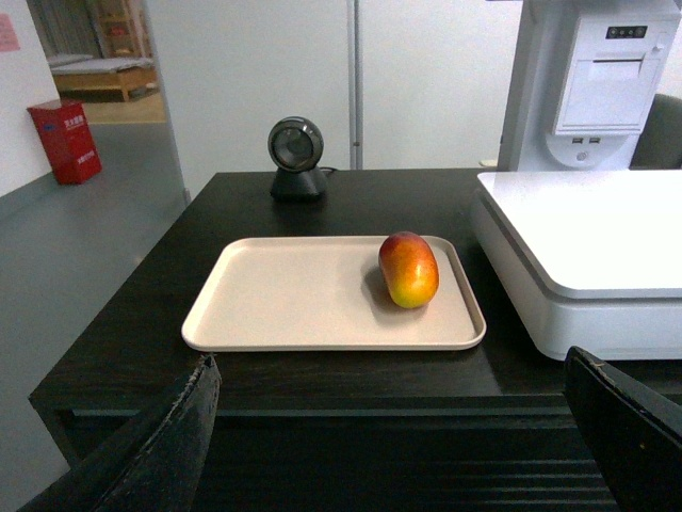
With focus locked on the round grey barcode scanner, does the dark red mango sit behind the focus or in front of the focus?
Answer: In front of the focus
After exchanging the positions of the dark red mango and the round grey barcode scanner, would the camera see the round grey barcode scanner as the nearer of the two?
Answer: Yes
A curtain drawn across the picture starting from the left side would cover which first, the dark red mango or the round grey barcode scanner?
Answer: The round grey barcode scanner
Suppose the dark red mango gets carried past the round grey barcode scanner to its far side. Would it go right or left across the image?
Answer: Left
